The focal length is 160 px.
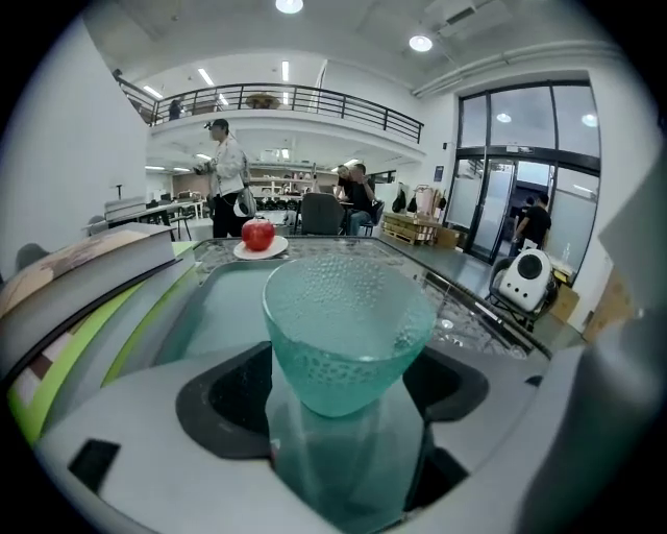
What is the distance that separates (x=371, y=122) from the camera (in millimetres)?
3244

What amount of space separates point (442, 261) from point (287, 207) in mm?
3595

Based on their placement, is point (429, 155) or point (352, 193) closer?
point (352, 193)

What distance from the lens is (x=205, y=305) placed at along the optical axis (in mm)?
177

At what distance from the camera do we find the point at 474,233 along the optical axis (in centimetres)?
313.5

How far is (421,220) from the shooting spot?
3.12 metres

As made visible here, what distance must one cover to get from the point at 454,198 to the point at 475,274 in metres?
2.46

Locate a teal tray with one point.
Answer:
[219,298]

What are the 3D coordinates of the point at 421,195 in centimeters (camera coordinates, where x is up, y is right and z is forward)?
(201.2, 244.0, 393.2)

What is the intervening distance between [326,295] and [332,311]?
1.1 cm

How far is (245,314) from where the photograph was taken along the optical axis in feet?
0.58

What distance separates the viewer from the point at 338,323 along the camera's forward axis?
0.10 metres

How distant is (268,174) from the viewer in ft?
11.39

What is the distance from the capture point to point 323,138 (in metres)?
3.28

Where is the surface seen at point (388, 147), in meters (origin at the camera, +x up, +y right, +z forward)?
(3.238, 1.434, 3.579)

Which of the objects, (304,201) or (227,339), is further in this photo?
(304,201)

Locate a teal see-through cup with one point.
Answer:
[350, 323]

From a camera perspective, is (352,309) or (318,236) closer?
(352,309)

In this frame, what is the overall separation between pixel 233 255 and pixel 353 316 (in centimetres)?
35.6
